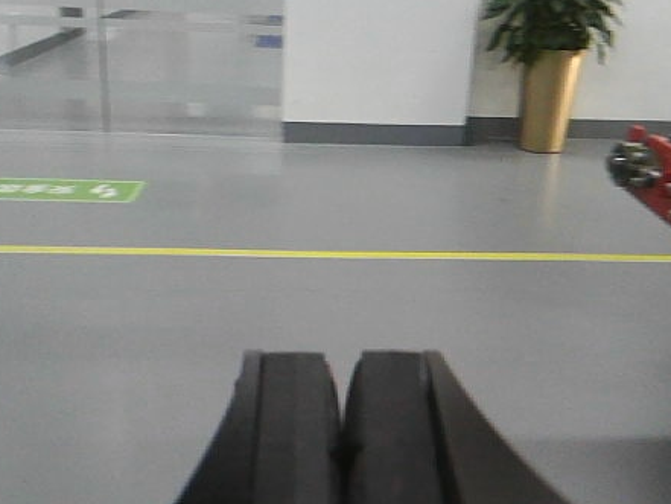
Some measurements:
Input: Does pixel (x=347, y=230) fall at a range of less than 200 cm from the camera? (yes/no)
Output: no
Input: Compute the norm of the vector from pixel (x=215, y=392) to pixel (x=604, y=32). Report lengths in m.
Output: about 2.753 m
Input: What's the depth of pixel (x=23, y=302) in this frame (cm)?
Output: about 210.4 cm
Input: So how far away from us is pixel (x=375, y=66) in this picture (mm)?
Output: about 3623 mm
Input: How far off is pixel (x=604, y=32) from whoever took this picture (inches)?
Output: about 139.3 in
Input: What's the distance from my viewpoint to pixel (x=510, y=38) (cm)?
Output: about 356.7 cm
